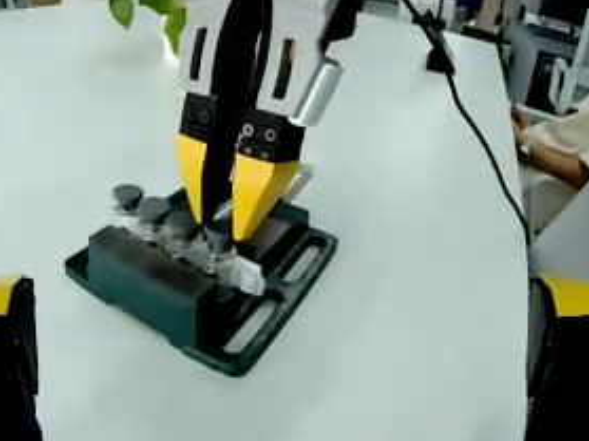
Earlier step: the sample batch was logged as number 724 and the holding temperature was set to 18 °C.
What's the z-distance of the spot at <214, 302> from the camera in metres? Format: JSON
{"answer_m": 0.241}
depth of point <353, 1>
(Unit: metres) Format: JSON
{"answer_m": 0.187}
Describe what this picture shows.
A robotic gripper with yellow fingertips reaches toward a row of dark-capped clear vials in a dark green holder on a white table, with a cable and a person's arm off to the right.
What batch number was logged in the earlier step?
Number 724
Let me know the depth of point <324, 380>. (Unit: metres) Format: JSON
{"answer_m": 0.247}
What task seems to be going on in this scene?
Handling small capped vials in a rack
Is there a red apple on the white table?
No, there is no red apple on the table.
